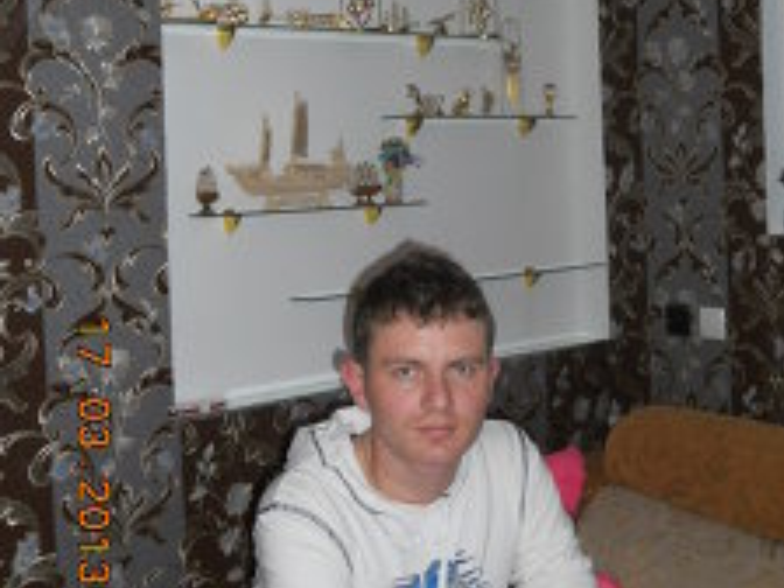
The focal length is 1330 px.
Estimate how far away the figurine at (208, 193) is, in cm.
271.5
